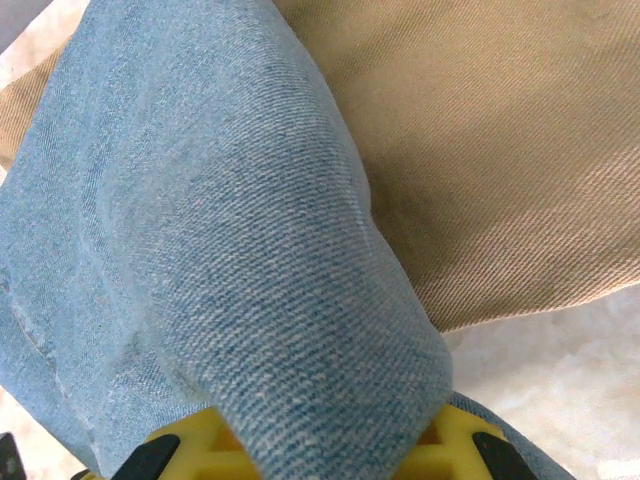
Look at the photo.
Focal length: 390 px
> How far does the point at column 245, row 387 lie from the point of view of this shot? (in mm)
62 mm
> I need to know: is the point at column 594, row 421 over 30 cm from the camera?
no
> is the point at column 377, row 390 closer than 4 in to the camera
yes
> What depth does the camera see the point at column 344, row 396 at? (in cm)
6.0 cm
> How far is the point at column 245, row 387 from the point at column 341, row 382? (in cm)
1.5 cm
